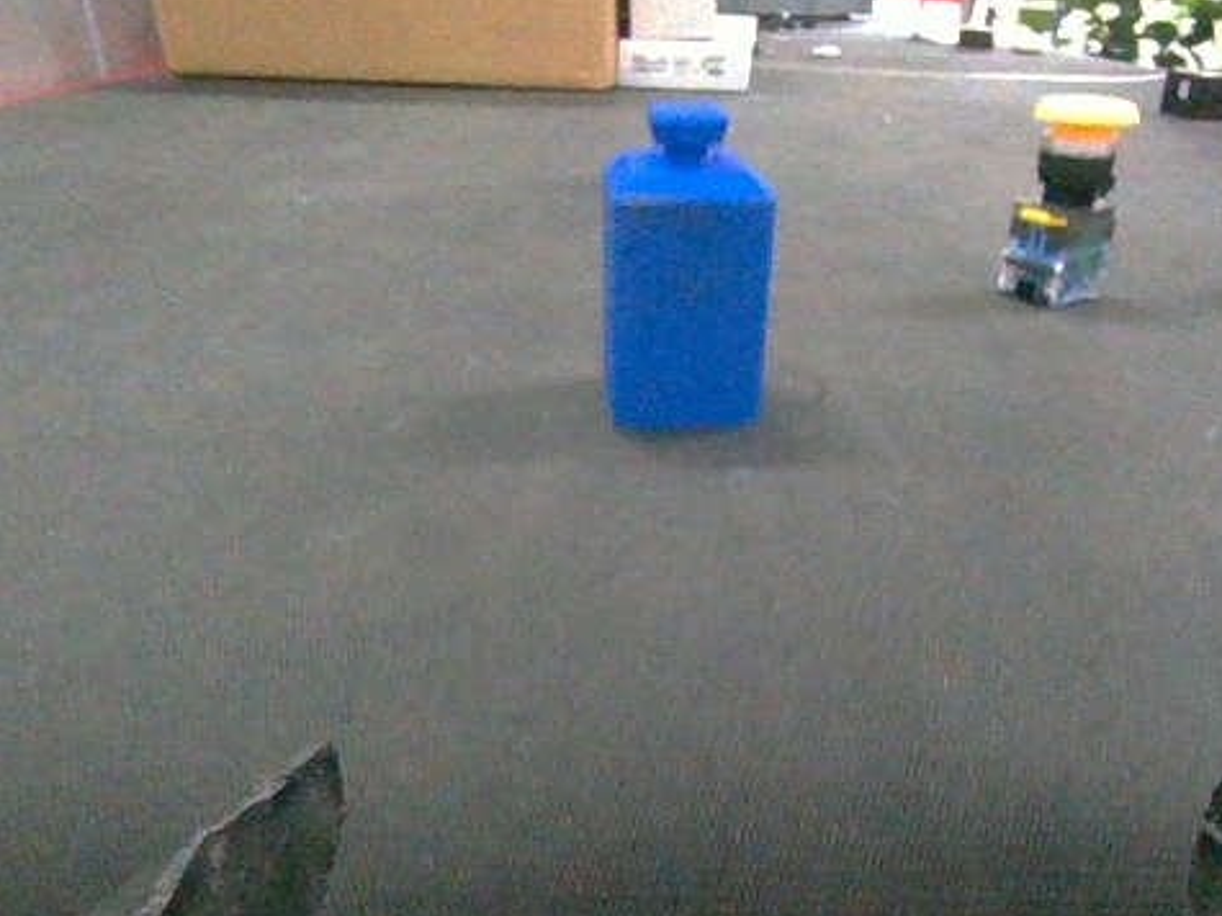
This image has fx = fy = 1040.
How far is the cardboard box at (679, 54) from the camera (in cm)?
110.4
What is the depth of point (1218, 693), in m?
0.226
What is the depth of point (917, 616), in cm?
24.6
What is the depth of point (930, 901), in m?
0.194
